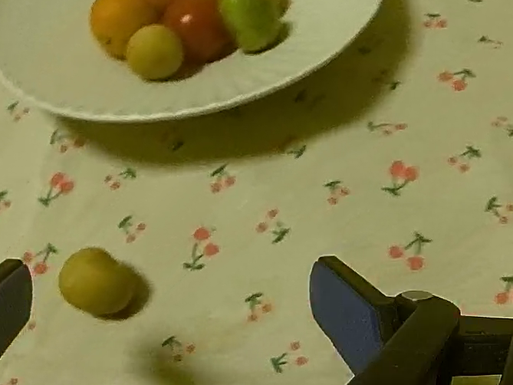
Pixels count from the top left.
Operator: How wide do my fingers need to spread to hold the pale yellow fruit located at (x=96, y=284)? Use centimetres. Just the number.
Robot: 2.9
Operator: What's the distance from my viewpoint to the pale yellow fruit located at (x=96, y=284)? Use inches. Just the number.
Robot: 8.1
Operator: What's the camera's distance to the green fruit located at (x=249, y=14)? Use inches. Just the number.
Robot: 10.1
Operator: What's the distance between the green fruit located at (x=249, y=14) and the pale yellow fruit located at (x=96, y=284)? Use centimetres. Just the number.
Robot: 13.6
